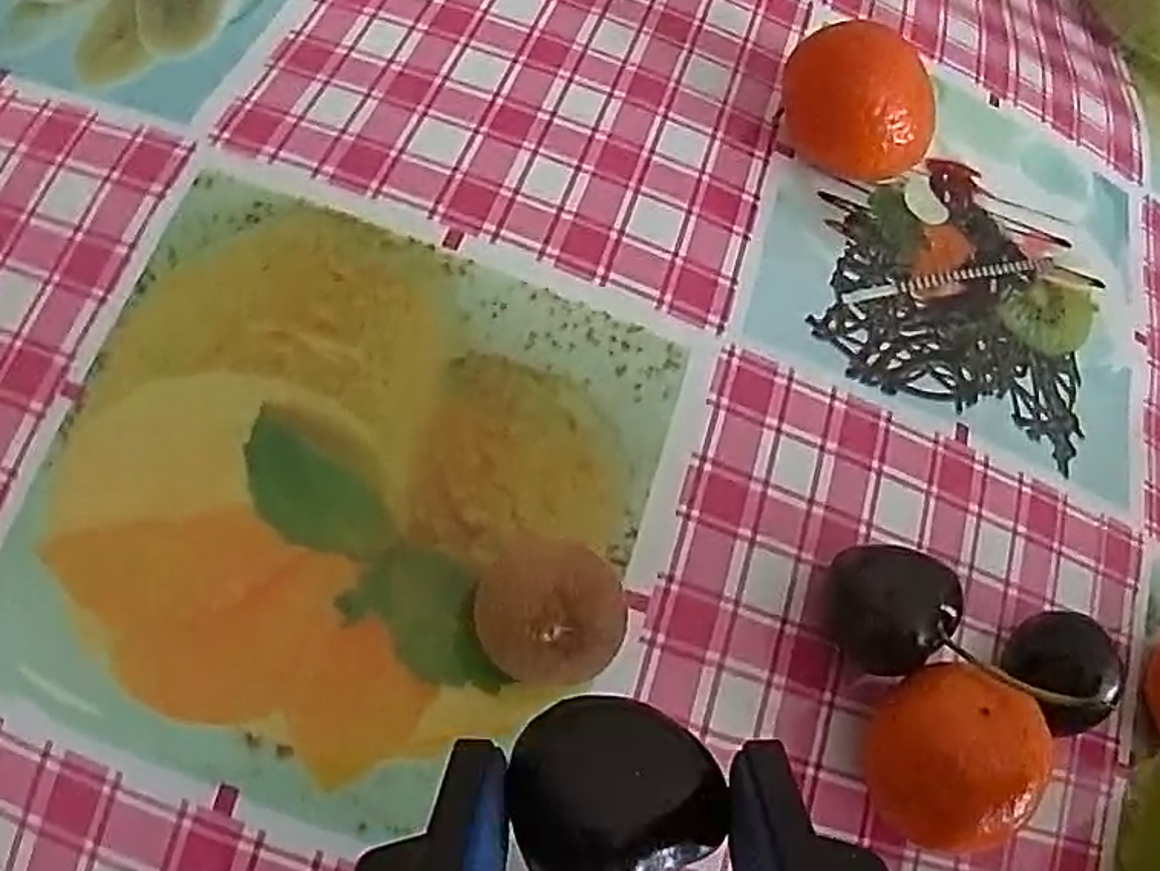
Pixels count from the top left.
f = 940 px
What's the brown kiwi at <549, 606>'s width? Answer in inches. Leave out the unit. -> 1.0
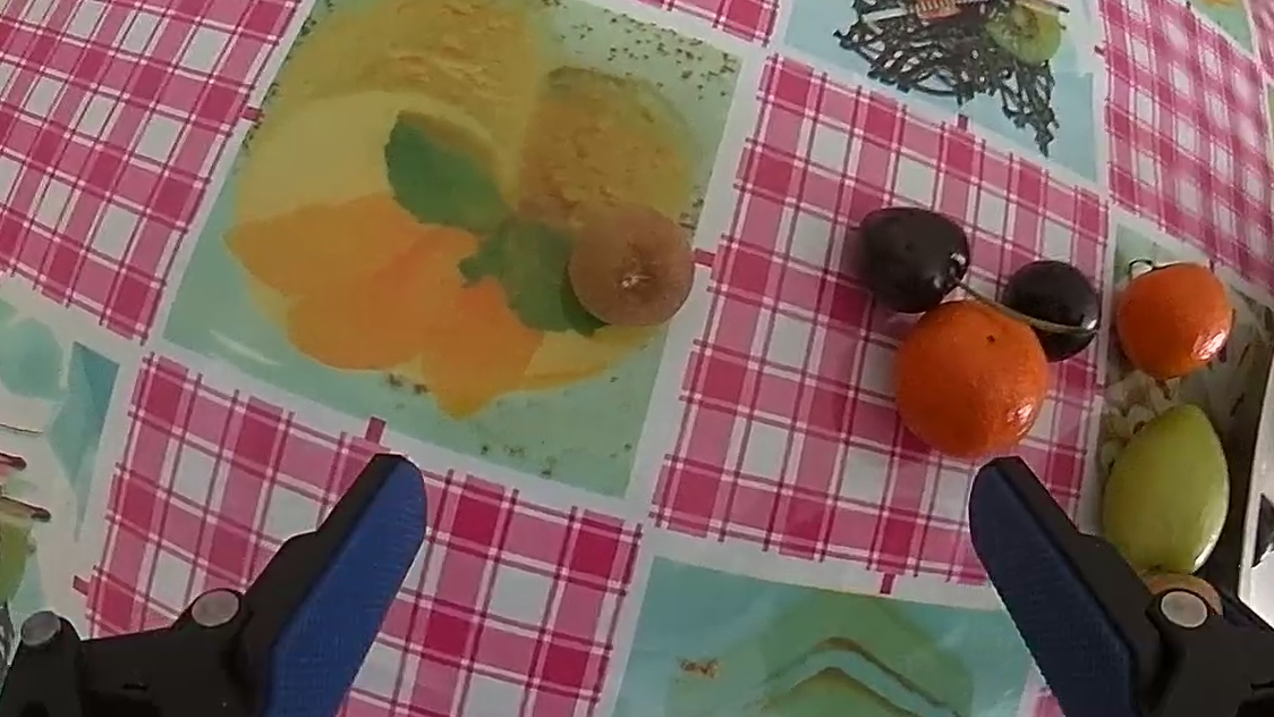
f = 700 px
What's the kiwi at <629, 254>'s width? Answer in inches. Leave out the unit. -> 1.0
